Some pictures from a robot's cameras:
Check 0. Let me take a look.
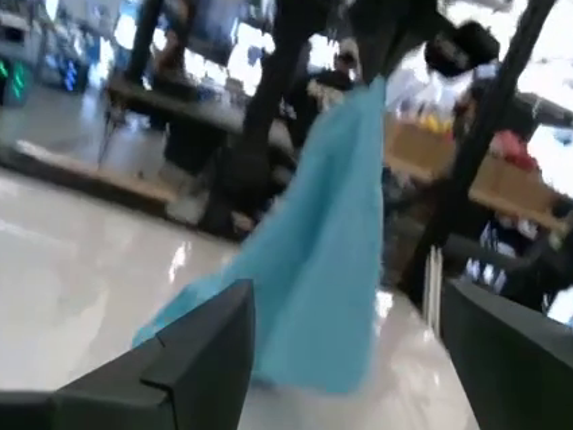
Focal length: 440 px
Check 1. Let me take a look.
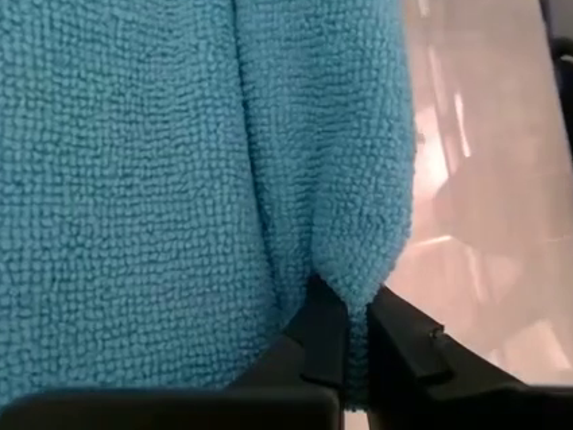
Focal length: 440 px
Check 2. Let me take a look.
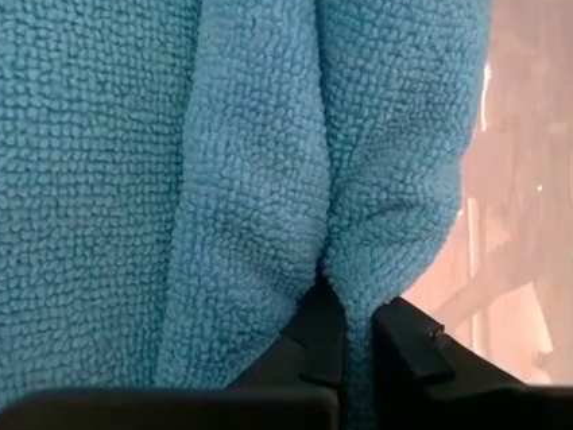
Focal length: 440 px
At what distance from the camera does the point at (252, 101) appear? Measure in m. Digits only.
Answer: 0.090
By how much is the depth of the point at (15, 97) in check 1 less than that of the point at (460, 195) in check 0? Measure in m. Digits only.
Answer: 0.594
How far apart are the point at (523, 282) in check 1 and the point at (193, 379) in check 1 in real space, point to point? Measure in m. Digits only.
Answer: 0.159
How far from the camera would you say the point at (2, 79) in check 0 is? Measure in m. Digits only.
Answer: 3.923
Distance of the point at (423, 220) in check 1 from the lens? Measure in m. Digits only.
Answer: 0.154
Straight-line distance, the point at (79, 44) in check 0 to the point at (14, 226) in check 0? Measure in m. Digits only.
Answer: 4.070
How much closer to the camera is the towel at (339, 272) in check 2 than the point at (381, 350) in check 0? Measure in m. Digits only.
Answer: 0.446
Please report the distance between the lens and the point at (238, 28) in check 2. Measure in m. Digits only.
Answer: 0.090
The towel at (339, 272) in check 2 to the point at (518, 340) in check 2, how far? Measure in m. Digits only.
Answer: 0.147
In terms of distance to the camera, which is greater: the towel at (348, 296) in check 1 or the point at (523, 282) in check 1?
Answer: point at (523, 282) in check 1
